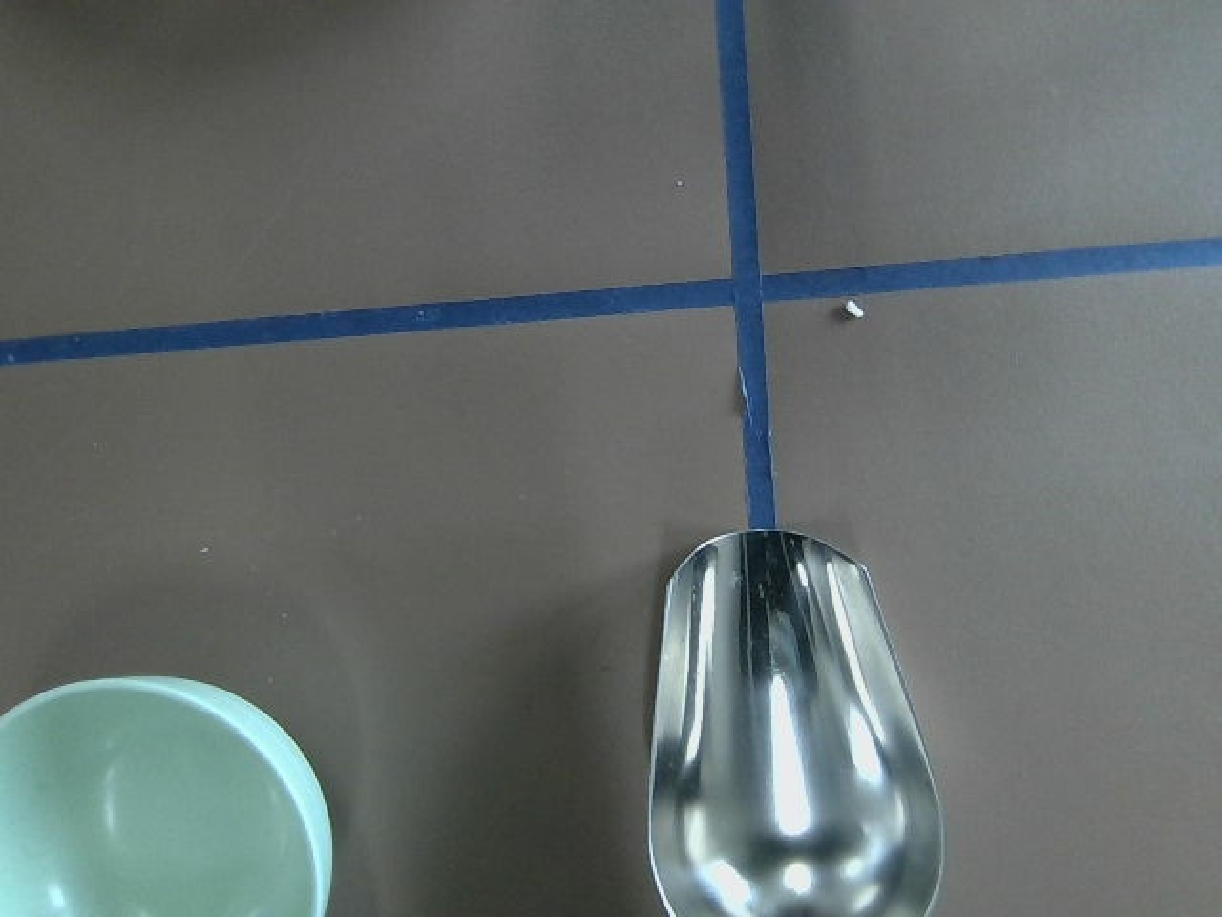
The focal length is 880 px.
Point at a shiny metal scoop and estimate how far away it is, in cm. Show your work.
Position in the image: (791, 793)
Opposite edges: (655, 724), (915, 724)
Size in pixels = 915 - 655 = 260 px
Physical size ≈ 9.0 cm
Depth = focal length * physical size / size in pixels = 880 * 9.0 / 260 = 30.5 cm
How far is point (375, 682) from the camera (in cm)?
33.9
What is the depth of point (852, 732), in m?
0.30
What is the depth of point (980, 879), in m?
0.32
